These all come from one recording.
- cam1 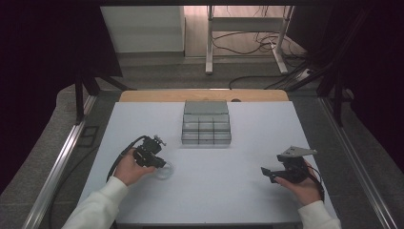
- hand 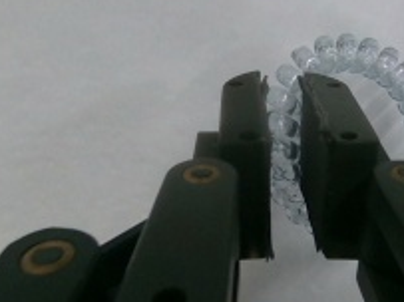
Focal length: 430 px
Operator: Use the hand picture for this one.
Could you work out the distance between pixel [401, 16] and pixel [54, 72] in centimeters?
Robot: Around 10.7 cm, point to point.
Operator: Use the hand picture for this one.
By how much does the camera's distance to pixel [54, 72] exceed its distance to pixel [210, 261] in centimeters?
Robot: Close to 7.2 cm.
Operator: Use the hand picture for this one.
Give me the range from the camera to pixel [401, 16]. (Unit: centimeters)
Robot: 12.9 cm.
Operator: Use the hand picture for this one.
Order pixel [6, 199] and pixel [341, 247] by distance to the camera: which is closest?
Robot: That's pixel [341, 247].
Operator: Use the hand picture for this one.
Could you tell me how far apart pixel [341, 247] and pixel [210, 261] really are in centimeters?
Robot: Estimated: 3.9 cm.
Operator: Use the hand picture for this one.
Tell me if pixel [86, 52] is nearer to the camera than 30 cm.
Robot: Yes.
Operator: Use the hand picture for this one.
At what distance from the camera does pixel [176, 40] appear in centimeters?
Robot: Pixel [176, 40] sits about 13.2 cm away.
